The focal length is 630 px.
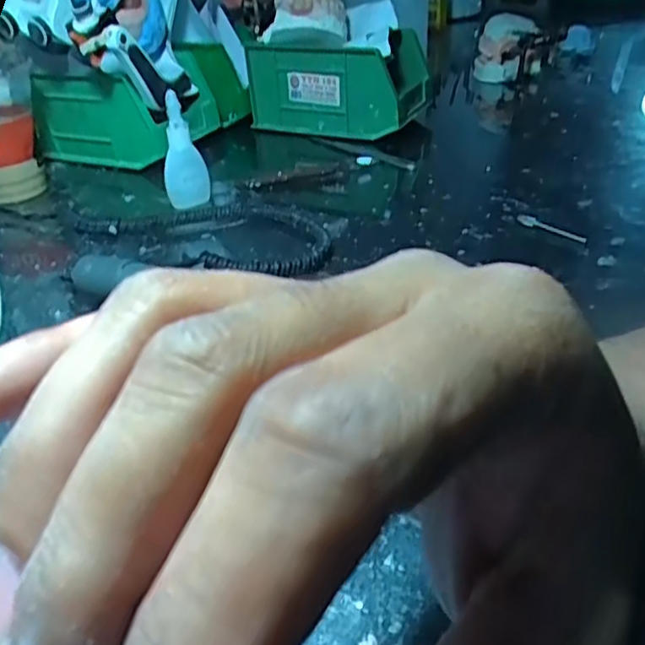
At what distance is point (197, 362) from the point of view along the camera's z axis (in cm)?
7.7

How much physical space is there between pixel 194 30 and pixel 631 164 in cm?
48.1

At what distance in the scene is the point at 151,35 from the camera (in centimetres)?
57.8

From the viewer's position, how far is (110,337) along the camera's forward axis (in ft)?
0.306

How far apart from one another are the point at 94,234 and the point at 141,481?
1.443 ft

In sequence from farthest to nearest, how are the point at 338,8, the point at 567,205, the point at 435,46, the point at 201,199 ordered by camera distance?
the point at 435,46
the point at 338,8
the point at 201,199
the point at 567,205

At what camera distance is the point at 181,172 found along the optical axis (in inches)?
19.77

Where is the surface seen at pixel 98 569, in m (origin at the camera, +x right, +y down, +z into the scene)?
(-0.024, 0.027, 0.069)

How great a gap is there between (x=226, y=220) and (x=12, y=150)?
0.195m

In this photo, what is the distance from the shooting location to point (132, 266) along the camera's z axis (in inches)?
14.87

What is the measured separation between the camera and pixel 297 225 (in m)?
0.464

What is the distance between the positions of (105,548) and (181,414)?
17mm

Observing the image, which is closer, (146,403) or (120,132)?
(146,403)

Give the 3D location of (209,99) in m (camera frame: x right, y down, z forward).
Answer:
(-0.113, -0.223, 0.627)

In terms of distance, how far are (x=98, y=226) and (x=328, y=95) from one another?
0.286 m

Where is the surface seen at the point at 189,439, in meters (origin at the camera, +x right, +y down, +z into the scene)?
(-0.016, 0.014, 0.074)

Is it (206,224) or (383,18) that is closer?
(206,224)

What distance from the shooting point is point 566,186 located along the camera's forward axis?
1.594ft

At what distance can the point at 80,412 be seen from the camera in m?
0.087

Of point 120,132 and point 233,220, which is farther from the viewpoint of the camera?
point 120,132

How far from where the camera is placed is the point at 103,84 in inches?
22.07

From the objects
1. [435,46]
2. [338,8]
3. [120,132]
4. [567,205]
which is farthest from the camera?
[435,46]

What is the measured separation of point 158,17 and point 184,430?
60.9cm
